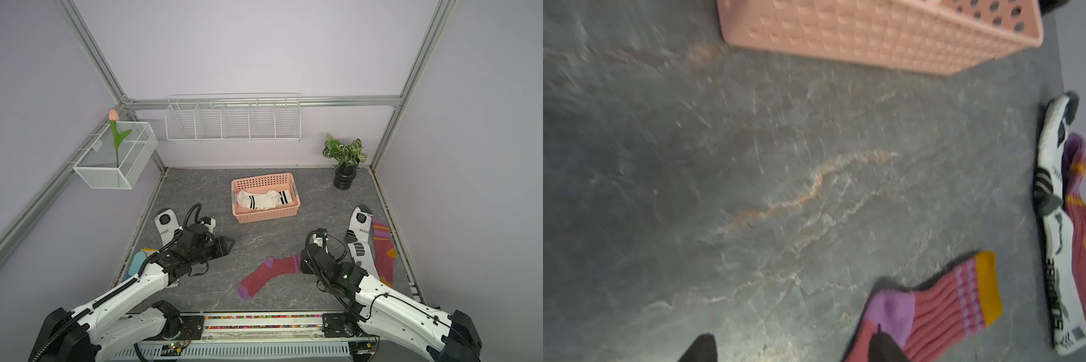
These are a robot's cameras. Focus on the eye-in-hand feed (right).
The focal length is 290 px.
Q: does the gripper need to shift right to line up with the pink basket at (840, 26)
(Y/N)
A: Y
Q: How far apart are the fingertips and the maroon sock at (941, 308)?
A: 23.4 centimetres
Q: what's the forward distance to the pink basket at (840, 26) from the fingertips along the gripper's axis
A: 14.2 centimetres
